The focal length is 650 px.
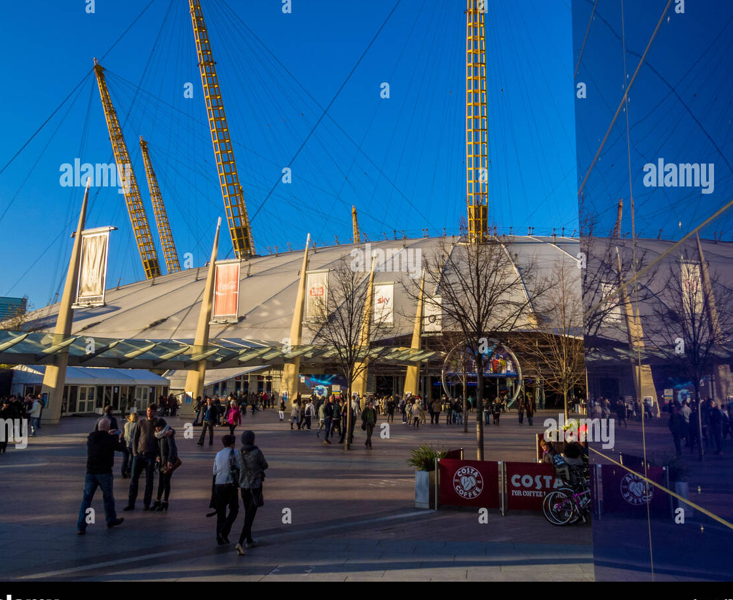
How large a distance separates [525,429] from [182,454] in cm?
1865

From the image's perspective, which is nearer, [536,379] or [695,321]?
[695,321]

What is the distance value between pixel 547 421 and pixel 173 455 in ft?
49.8

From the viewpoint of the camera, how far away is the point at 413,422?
32896mm

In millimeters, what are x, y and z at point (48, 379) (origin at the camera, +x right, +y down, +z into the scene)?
(-14819, 3696, 31050)

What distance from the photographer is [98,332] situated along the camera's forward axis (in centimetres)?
6330

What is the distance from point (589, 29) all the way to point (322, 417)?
20.8 metres

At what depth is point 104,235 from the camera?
103 ft

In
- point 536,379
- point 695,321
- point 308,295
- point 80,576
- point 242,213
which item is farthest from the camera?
point 242,213

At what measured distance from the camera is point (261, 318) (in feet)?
198

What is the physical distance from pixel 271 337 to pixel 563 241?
32.5m

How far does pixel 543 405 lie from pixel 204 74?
51662 millimetres

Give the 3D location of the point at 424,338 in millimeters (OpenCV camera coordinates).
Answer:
(5168, 3411, 57730)

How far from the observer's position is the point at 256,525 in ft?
33.5

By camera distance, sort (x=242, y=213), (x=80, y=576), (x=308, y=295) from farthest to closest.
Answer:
(x=242, y=213) > (x=308, y=295) > (x=80, y=576)

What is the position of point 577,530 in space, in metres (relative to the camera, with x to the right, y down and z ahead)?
(3.24, 3.54, 10.00)

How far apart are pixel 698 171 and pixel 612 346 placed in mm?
2637

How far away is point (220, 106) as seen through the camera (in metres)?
73.8

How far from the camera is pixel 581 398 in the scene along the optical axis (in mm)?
38988

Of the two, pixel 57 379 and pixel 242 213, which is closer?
pixel 57 379

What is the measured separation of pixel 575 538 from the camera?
9363mm

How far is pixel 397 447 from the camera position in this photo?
22.9 meters

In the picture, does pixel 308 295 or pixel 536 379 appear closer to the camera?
pixel 536 379
